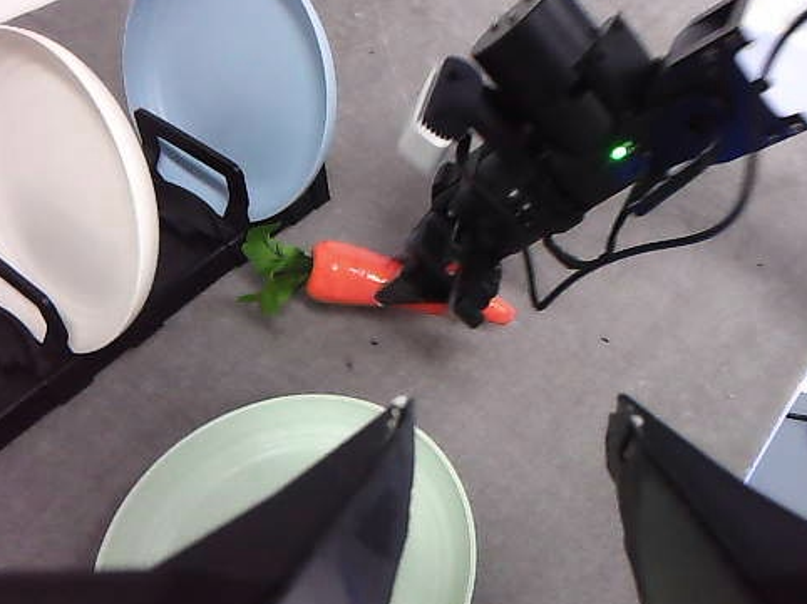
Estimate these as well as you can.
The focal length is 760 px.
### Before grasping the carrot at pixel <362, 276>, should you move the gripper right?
no

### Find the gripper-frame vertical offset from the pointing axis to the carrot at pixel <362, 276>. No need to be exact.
down: 0.12 metres

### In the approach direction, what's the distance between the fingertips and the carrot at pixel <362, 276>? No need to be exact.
0.39 metres

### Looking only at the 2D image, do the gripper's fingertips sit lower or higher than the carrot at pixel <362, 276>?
lower

